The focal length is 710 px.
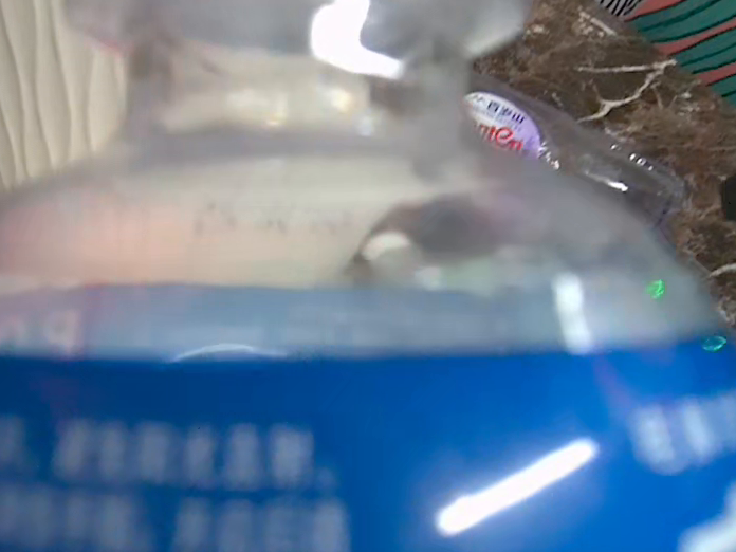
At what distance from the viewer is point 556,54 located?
2.210ft

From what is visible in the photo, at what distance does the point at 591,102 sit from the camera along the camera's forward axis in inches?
25.10

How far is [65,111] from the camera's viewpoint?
264 mm

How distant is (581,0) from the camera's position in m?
0.761

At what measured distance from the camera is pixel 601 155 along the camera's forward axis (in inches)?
18.92

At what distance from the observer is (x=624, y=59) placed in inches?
27.64

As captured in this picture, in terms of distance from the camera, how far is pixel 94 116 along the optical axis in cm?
26.1

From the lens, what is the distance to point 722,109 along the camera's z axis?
683 mm

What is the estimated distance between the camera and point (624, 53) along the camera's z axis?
71.0 centimetres
